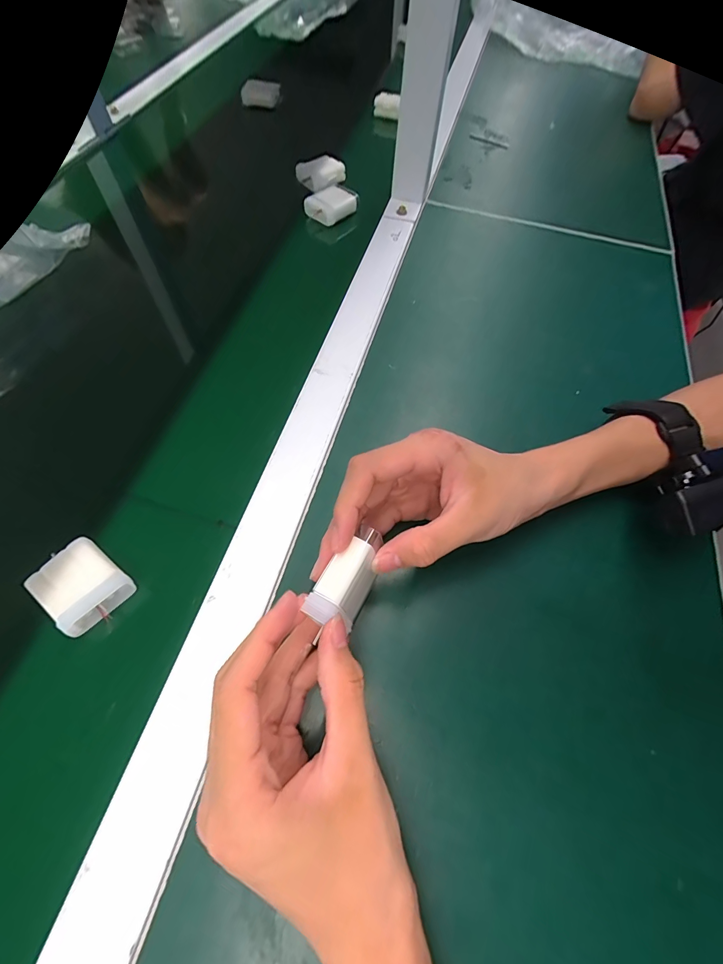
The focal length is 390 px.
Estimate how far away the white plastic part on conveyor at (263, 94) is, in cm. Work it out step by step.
Opposite edges: (240, 94), (280, 94)
True size ≈ 5.9 cm
Size in pixels = 280 - 240 = 40 px
Depth = focal length · true size / size in pixels = 390 · 5.9 / 40 = 57.5 cm
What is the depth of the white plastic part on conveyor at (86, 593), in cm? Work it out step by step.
Opposite edges: (48, 616), (111, 560)
True size ≈ 5.4 cm
Size in pixels = √((111 - 48)² + (616 - 560)²) = 84 px
Depth = focal length · true size / size in pixels = 390 · 5.4 / 84 = 25.1 cm
